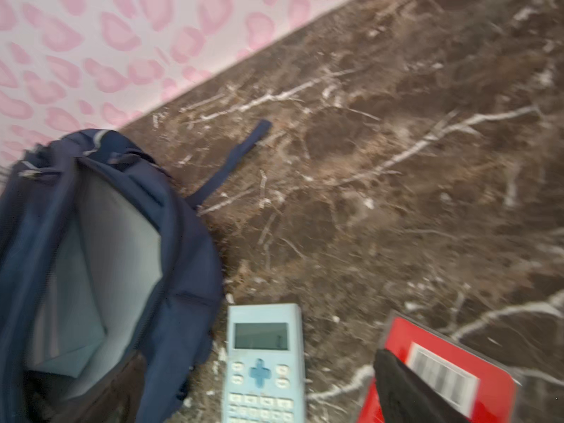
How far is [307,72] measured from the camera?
38.2cm

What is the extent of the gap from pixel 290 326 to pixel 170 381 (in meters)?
0.12

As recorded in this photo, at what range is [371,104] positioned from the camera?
1.053 feet

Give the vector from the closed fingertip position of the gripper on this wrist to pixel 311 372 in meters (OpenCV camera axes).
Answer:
(0.038, 0.091, 0.134)

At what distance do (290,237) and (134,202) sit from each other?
0.20 meters

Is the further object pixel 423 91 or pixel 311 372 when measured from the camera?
pixel 423 91

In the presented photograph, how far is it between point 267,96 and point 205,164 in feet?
0.48

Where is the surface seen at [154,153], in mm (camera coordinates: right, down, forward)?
(-249, -106, 437)

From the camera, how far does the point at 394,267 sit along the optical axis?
241 mm

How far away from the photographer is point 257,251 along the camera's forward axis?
0.954 feet

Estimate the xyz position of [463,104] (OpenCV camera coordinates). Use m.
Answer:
(0.197, -0.110, 0.284)

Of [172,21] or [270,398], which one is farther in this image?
[172,21]

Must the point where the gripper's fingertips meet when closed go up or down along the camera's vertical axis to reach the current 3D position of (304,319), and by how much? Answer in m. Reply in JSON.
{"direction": "down", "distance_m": 0.053}

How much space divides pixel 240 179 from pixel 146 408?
26.1 centimetres

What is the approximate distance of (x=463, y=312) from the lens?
214 mm

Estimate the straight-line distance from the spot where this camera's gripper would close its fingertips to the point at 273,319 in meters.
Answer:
0.16

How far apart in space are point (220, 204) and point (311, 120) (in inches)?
6.76

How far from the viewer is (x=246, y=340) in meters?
0.24

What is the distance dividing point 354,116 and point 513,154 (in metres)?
0.16

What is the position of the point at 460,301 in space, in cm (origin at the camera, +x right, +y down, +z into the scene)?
(14.9, 7.1, 21.7)

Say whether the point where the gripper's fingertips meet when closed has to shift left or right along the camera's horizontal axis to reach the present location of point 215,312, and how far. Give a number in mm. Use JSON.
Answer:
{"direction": "left", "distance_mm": 64}

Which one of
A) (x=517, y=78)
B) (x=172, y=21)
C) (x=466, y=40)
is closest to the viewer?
(x=517, y=78)

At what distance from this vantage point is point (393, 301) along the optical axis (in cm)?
23.1

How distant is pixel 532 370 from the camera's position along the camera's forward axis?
190mm

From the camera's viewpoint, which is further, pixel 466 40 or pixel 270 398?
pixel 466 40

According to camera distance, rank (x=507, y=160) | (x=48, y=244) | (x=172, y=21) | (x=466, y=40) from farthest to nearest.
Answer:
(x=172, y=21) → (x=466, y=40) → (x=507, y=160) → (x=48, y=244)

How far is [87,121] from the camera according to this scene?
525mm
